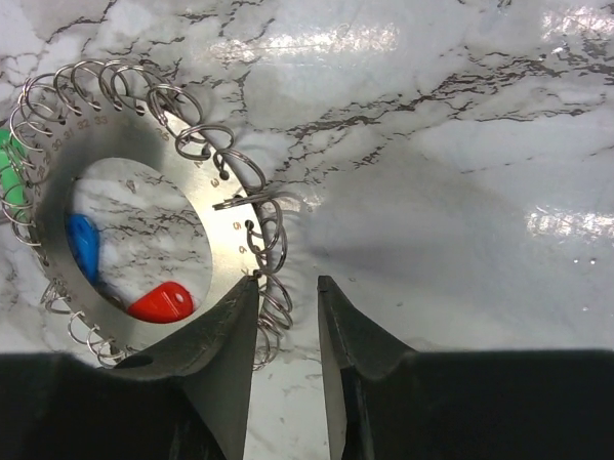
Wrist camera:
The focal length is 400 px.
please estimate depth for the surface at <182, 39>
[meters] Just the number.
Answer: 0.152
Could you estimate how far the surface at <344, 201> is from the camera, in meters? Just the number.
Answer: 0.153
Verify: the surface at <290, 424> has smaller depth from the camera than the surface at <592, 166>. Return a boolean.
Answer: false
In terms of distance to the camera, which is greater: the surface at <601, 103> or the surface at <579, 286>?
Answer: surface at <579, 286>
